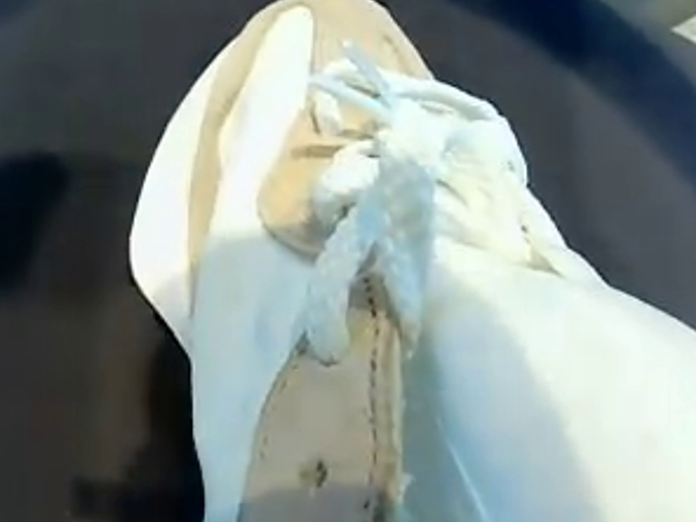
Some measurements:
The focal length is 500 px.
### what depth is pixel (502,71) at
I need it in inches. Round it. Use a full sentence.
From the viewpoint of this photo, pixel (502,71) is 11 inches away.

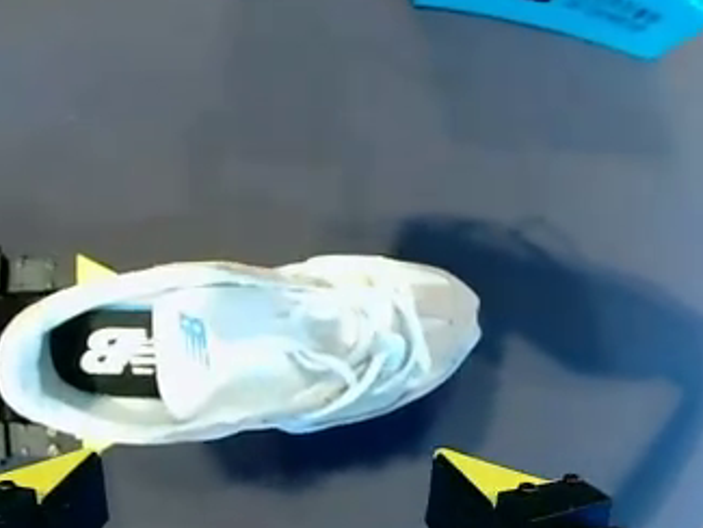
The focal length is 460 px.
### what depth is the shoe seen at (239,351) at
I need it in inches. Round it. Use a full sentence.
From the viewpoint of this photo, the shoe seen at (239,351) is 8 inches away.

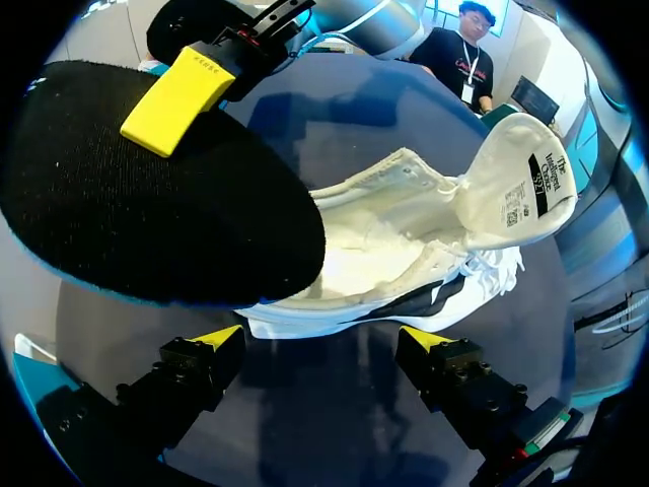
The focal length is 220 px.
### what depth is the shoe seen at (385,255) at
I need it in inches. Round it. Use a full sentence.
From the viewpoint of this photo, the shoe seen at (385,255) is 7 inches away.

